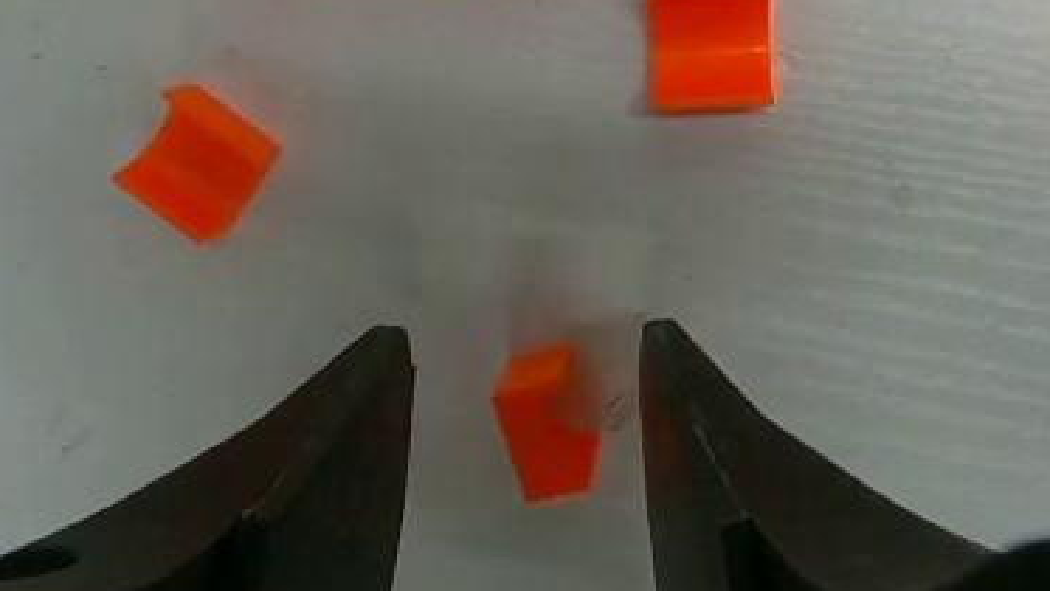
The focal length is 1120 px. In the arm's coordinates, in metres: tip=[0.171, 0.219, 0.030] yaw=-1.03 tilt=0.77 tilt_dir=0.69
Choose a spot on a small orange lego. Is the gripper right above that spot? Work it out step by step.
Small orange lego: at (547, 420)
Going straight down, the gripper lands at: (536, 329)
Gap right in the image ≈ 0.002 m
Gap up in the image ≈ -0.012 m
Image right, in the arm's axes = (cos(yaw), sin(yaw)) = (cos(-1.03), sin(-1.03)) = (0.515, -0.857)
Image up, in the arm's axes = (-sin(yaw), cos(yaw)) = (0.857, 0.515)
Move = gap right · image right + gap up · image up = 0.002 · (0.515, -0.857) + (-0.012) · (0.857, 0.515) = (-0.009, -0.008) m
Target = tip + move = (0.171, 0.219) + (-0.009, -0.008) = (0.162, 0.211) m
Length of the move = √((-0.009)² + (-0.008)²) = 0.012 m
Lined up (within 0.02 m)? 0.012 < 0.02, so yes
